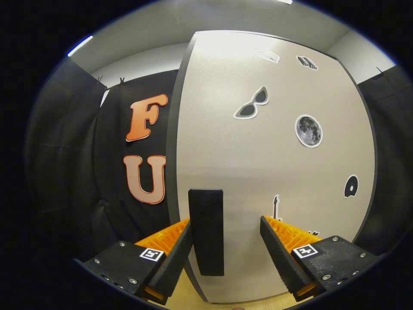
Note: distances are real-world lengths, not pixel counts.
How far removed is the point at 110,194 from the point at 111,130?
0.494 m

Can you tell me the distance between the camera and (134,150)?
79.8cm

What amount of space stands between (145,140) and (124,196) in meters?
0.439

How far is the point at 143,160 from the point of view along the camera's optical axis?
0.776 metres

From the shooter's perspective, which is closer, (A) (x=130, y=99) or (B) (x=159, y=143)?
(B) (x=159, y=143)

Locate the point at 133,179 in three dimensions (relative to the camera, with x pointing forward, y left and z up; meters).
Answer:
(0.779, 0.455, -0.160)

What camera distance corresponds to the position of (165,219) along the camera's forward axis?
2.381 feet

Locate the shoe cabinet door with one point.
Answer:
(275, 163)

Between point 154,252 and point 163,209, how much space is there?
74.6 cm

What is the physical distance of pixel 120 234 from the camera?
0.708 m

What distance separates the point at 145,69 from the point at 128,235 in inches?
60.11

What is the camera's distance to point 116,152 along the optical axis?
0.816 m

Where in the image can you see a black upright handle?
(206, 232)

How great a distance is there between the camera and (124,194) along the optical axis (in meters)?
0.780

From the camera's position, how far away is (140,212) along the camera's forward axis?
2.481 feet

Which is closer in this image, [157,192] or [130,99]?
[157,192]

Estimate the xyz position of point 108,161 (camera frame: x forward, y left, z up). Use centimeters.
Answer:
(80.8, 68.1, -4.6)

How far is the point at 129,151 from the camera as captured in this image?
2.634 feet

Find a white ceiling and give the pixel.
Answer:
[189, 21]

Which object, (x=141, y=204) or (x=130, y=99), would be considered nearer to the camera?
(x=141, y=204)
